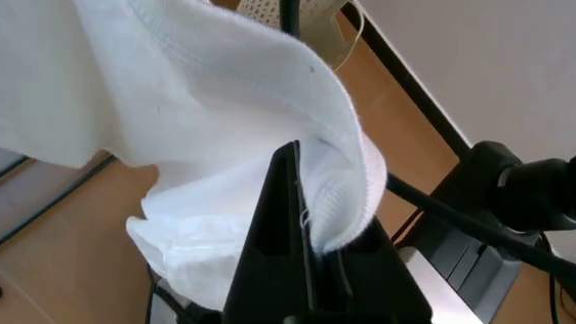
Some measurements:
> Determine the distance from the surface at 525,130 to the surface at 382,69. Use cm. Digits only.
66.1
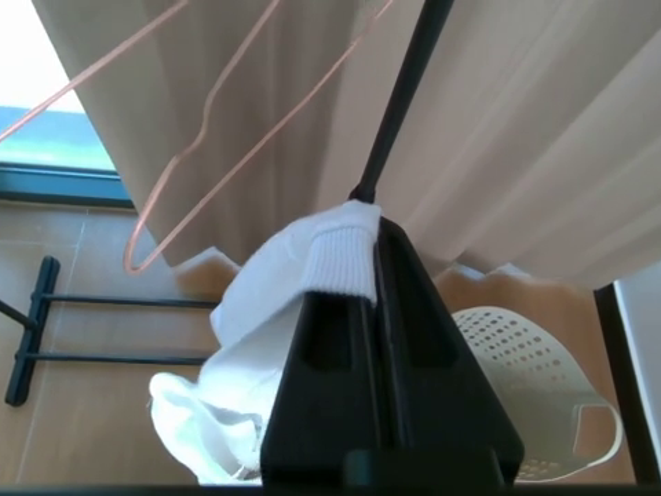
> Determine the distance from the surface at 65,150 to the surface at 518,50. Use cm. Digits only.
127.8
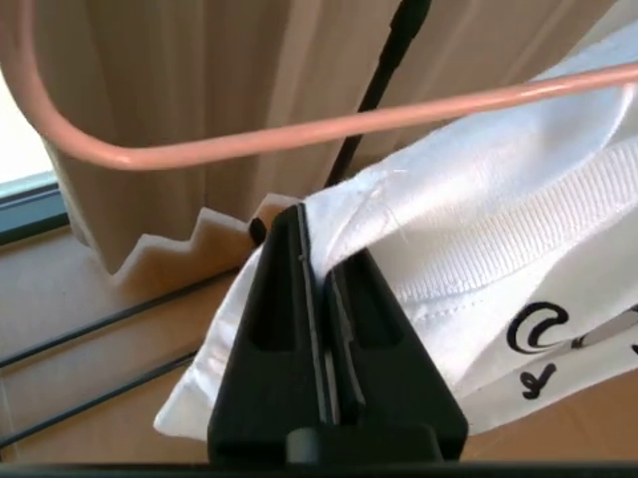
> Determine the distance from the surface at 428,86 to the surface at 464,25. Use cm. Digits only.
16.2
